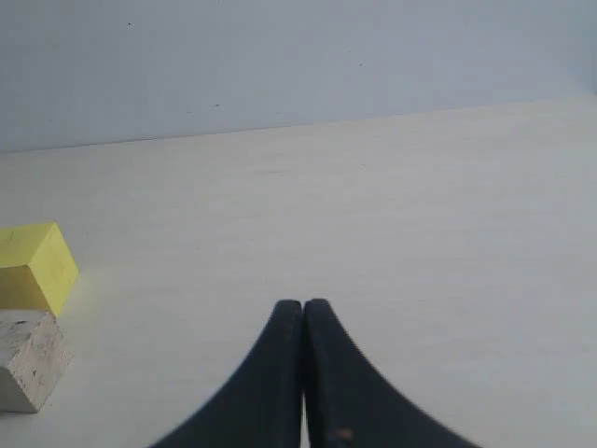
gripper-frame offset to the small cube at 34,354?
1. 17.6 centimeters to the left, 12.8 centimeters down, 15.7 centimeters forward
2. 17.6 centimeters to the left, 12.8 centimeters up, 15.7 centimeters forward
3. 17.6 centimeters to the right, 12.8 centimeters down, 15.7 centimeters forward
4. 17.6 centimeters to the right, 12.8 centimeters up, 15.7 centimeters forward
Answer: 1
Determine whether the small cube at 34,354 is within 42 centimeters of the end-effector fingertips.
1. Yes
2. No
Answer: 1
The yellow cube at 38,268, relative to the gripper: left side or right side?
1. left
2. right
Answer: 1
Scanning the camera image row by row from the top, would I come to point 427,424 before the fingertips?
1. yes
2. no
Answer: 2
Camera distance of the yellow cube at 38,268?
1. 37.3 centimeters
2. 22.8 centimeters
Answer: 1
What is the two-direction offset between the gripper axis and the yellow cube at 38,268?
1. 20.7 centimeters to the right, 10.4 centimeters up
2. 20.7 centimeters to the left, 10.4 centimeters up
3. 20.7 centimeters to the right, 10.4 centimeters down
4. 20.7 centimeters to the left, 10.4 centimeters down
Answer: 4
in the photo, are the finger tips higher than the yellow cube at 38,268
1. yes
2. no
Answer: 2
